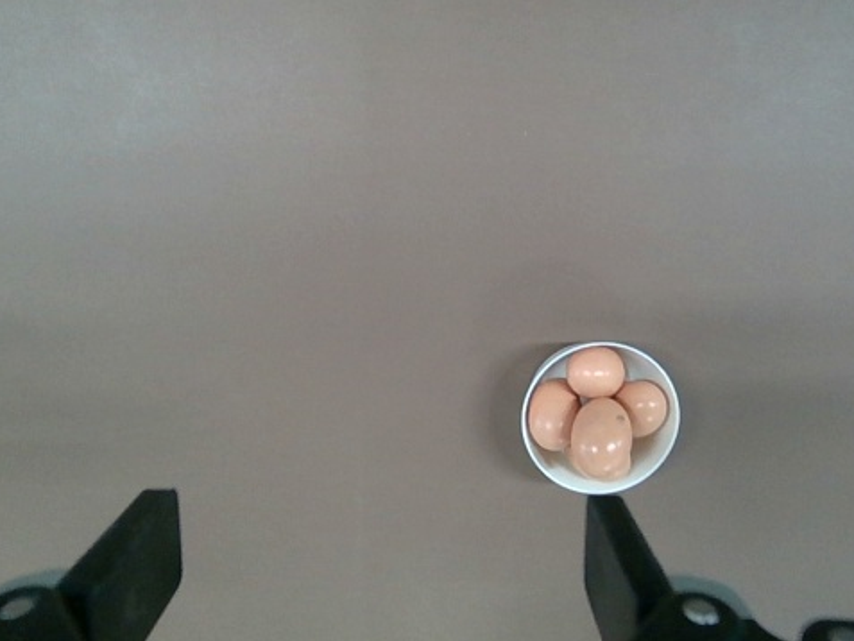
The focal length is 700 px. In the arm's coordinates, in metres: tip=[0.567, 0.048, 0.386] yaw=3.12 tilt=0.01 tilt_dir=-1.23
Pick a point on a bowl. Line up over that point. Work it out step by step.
Bowl: at (600, 418)
Spot straight below the gripper: (417, 281)
Error right in the image ≈ 0.130 m
Error up in the image ≈ -0.091 m
Image right, in the arm's axes = (cos(yaw), sin(yaw)) = (cos(3.12), sin(3.12)) = (-1.000, 0.022)
Image up, in the arm's axes = (-sin(yaw), cos(yaw)) = (-0.022, -1.000)
Move = error right × image right + error up × image up = 0.130 × (-1.000, 0.022) + (-0.091) × (-0.022, -1.000) = (-0.128, 0.094) m
Goal = tip + move = (0.567, 0.048) + (-0.128, 0.094) = (0.439, 0.142) m
Distance to move = √((-0.128)² + 0.094²) = 0.159 m
Lined up before moving (within 0.02 m)? 0.159 ≥ 0.02, so no
